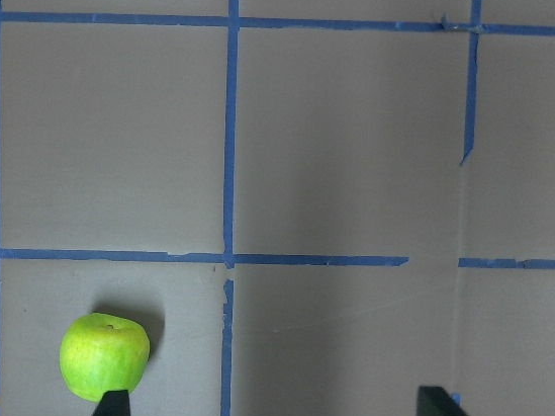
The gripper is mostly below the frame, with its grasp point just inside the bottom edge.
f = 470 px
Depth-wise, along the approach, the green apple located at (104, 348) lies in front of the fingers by 24.9 centimetres.
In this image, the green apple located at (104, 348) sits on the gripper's left.
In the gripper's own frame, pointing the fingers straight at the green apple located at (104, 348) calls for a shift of 13.0 centimetres to the left and 7.7 centimetres down.
